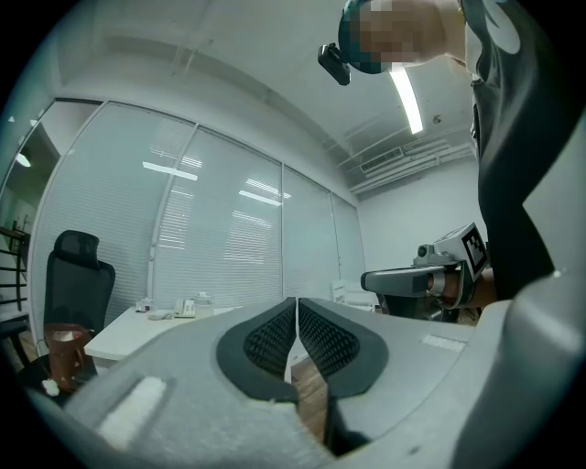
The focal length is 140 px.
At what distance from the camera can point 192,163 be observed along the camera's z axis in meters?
0.953

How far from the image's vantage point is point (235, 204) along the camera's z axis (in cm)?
117.3

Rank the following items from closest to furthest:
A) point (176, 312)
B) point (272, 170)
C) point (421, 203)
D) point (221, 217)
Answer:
1. point (176, 312)
2. point (221, 217)
3. point (272, 170)
4. point (421, 203)

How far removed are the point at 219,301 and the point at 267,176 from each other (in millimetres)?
1324

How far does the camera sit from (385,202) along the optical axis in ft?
8.649

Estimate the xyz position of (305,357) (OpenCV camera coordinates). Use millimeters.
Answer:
(127, 1429, 1261)

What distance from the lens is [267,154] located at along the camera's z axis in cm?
149.4

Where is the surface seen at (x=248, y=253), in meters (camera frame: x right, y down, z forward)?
(-0.398, 0.177, 1.164)

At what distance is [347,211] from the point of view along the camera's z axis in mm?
2626

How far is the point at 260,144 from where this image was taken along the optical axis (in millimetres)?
1465

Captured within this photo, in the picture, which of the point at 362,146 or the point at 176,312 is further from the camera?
the point at 362,146

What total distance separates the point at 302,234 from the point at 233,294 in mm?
995

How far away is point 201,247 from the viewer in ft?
3.024

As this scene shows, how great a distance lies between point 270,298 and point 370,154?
10.680 ft

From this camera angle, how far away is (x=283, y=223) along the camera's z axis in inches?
58.52

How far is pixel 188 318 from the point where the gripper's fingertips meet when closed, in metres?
0.922

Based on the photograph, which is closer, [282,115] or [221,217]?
[221,217]

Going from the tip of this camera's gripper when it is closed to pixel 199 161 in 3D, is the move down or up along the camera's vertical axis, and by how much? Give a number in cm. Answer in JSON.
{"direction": "up", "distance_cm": 68.1}

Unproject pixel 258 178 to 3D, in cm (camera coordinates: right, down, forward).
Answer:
(-37.9, -58.7, 139.5)

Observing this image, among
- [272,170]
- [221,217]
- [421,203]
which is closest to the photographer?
[221,217]

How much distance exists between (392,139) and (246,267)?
10.876 feet

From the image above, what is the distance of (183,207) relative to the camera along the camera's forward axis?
87.2cm

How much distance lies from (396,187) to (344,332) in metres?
3.450

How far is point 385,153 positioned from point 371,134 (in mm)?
463

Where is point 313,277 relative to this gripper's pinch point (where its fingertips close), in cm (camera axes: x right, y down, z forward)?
(22.8, 48.4, 151.8)

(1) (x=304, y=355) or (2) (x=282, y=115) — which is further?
(2) (x=282, y=115)

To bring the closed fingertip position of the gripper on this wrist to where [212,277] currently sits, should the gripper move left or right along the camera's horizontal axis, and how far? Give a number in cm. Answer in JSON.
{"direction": "left", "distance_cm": 62.2}
